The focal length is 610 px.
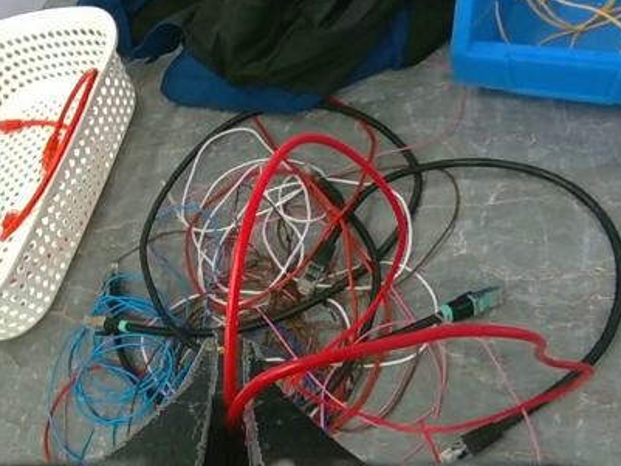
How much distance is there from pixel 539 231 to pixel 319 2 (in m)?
0.229

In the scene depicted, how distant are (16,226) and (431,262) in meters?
0.378

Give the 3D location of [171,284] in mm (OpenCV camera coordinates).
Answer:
(-117, 43, 496)

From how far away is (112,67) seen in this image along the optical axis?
556mm

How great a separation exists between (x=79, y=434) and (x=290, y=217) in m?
0.239

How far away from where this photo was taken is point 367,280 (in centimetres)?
44.6

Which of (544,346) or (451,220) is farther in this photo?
(451,220)

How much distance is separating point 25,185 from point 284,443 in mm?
608

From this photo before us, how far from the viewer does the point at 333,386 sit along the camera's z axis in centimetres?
40.0

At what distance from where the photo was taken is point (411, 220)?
464 millimetres

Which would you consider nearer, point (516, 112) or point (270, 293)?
point (270, 293)

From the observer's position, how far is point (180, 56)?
1.882 ft

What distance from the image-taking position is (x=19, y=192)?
1.990 feet

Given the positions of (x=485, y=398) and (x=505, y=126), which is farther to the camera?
(x=505, y=126)

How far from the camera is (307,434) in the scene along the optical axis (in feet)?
0.284

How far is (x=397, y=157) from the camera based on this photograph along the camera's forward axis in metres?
0.500

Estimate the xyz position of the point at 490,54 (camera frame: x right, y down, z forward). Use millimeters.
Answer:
(126, -126, 453)

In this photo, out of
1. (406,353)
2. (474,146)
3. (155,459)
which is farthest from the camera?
(474,146)

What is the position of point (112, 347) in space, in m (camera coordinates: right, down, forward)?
(-0.159, 0.092, 0.466)

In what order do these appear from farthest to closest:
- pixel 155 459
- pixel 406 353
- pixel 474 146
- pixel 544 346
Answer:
1. pixel 474 146
2. pixel 406 353
3. pixel 544 346
4. pixel 155 459

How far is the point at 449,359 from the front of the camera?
40.4cm

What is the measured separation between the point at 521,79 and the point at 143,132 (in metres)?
0.350

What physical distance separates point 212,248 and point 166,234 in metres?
0.053
